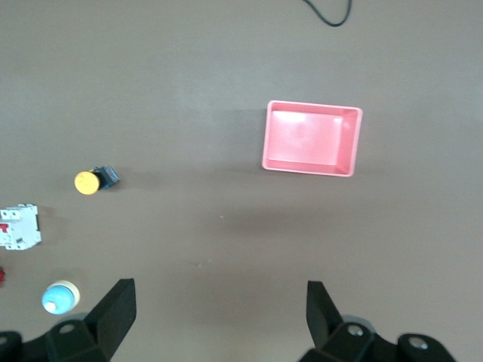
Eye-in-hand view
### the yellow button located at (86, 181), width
3.9 cm

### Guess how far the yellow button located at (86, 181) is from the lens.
47.2 cm

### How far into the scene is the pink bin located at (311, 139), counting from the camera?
52.7 cm

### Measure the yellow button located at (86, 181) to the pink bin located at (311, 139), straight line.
38.9 cm

